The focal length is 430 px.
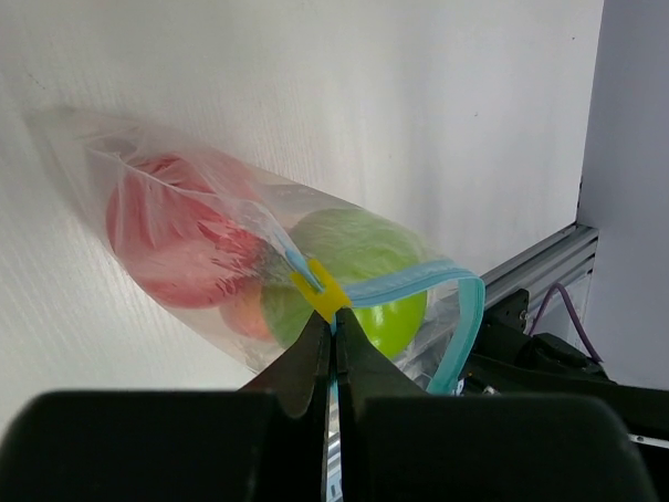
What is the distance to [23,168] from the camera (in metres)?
0.220

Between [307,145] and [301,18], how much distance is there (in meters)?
0.083

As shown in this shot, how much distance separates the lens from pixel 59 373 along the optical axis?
0.841ft

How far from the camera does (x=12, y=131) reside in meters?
0.214

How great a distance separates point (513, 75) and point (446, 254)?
196 mm

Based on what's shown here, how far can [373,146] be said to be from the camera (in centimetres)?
35.4

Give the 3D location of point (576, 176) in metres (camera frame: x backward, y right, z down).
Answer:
(-0.587, 0.334, -0.103)

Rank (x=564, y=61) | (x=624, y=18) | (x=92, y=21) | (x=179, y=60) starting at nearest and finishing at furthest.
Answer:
(x=92, y=21), (x=179, y=60), (x=564, y=61), (x=624, y=18)

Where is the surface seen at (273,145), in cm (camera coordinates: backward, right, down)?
(-30.0, -4.2, -7.3)

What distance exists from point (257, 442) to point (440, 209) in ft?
1.362

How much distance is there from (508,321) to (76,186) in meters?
0.502

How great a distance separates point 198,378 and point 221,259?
0.158 meters

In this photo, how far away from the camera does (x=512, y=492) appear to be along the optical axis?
0.093 feet

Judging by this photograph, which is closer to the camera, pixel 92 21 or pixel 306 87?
pixel 92 21

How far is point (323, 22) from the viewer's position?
29.8 centimetres

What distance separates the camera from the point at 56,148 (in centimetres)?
22.7

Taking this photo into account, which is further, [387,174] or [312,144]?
[387,174]

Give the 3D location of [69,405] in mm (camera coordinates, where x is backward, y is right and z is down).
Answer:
(-33, -20, 12)

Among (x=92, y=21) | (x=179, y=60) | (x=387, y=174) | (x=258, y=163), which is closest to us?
(x=92, y=21)

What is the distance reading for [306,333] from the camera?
112 millimetres

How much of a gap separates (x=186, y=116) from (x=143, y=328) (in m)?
0.137

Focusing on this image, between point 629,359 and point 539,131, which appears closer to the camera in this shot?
point 539,131

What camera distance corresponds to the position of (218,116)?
0.893 ft
